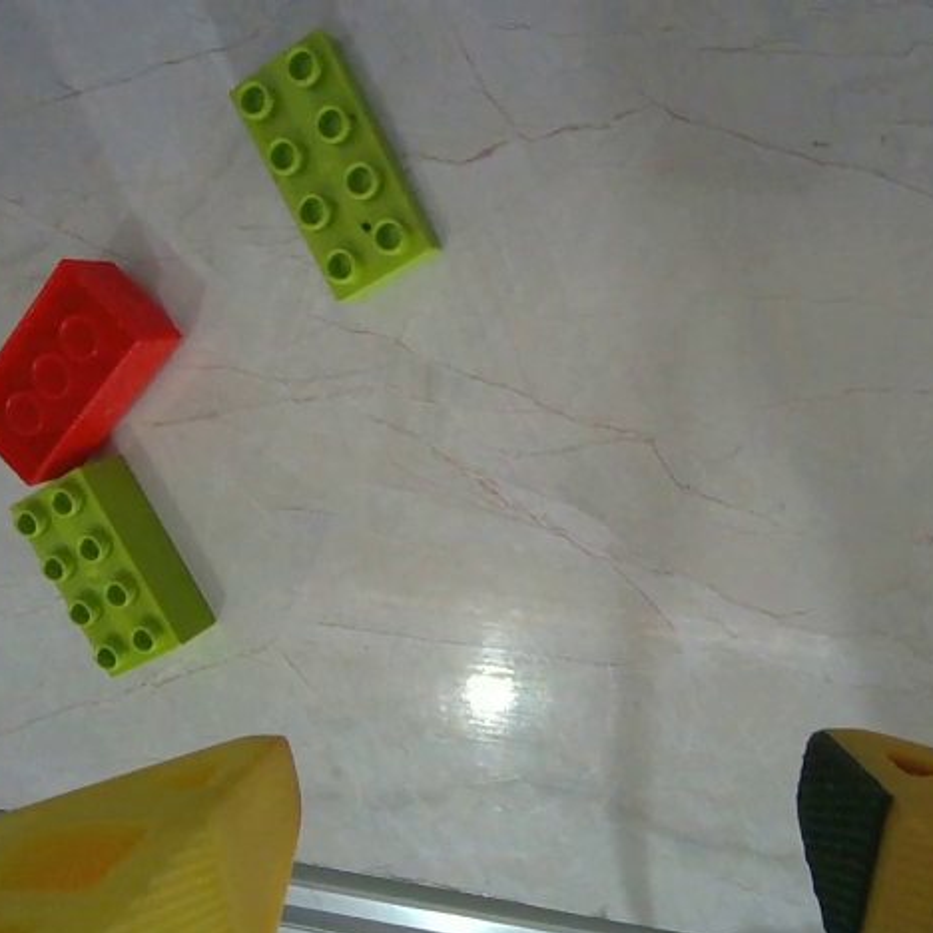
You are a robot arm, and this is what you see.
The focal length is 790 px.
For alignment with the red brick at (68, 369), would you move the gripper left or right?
Left.
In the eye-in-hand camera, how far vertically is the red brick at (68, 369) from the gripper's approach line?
Up: 0.2 cm.
